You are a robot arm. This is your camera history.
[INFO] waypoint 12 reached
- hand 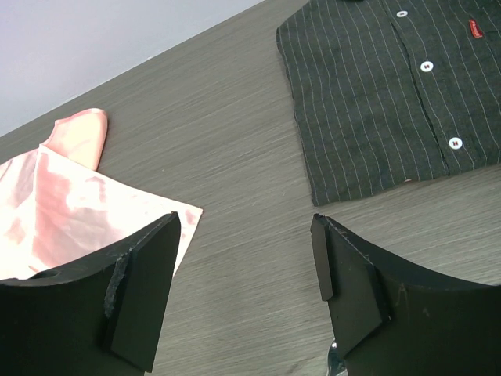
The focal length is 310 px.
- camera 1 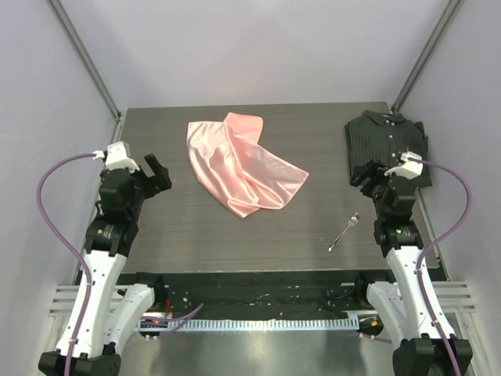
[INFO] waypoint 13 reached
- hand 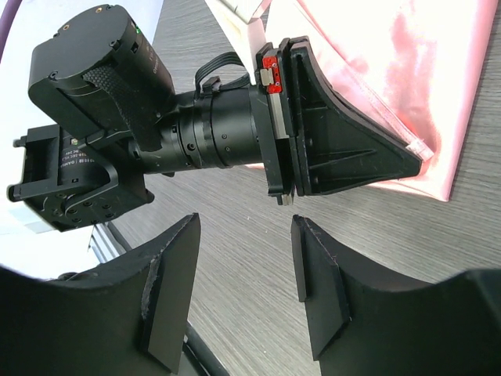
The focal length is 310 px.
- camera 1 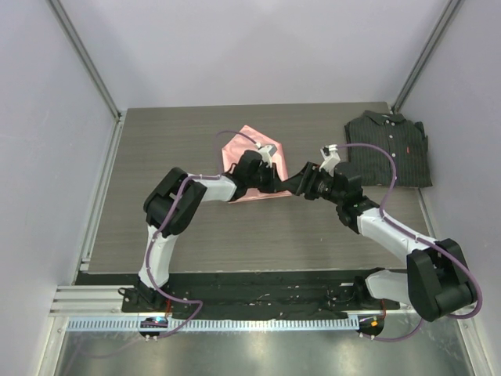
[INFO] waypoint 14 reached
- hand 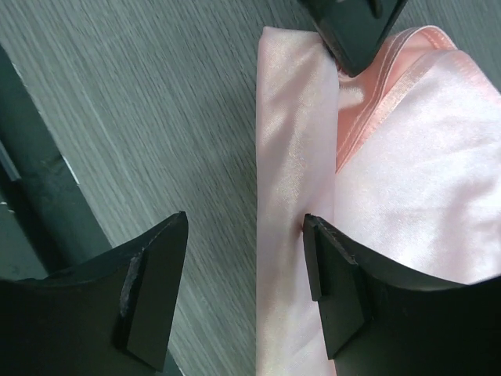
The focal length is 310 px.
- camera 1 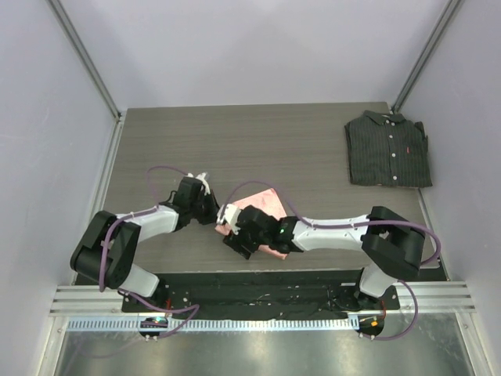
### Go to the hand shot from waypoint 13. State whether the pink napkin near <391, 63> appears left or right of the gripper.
Right, that's it.

